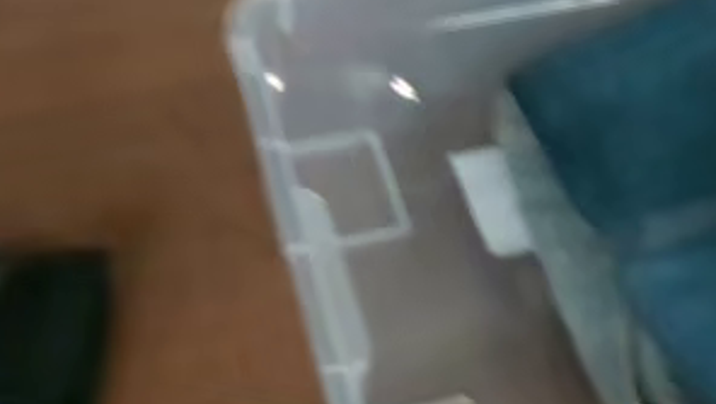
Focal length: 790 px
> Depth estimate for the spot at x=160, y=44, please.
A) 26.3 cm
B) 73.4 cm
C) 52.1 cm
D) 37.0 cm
C
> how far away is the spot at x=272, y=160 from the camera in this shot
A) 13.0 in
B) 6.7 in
A
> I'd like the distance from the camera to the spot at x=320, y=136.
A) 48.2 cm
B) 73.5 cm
A
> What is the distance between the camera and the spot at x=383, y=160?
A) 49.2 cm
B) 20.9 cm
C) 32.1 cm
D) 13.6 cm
A
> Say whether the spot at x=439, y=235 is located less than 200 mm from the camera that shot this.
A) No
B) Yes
A
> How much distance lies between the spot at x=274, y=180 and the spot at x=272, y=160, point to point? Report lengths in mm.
9 mm
